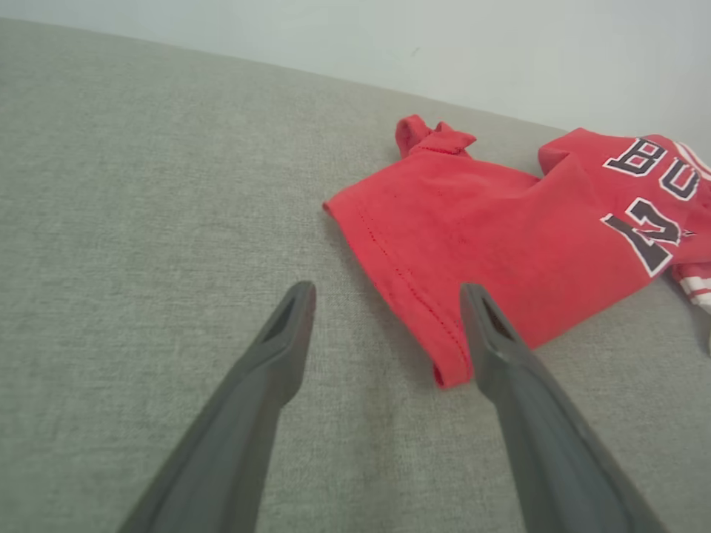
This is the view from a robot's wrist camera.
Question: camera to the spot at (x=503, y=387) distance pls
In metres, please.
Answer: 0.076 metres.

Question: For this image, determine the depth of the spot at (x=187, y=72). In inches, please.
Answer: 11.0 inches.

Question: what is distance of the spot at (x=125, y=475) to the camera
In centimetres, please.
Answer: 11.4 centimetres.

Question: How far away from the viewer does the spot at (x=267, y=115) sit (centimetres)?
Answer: 26.0 centimetres.

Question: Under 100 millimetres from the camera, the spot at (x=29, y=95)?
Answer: No.

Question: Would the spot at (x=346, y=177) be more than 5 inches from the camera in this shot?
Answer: Yes.

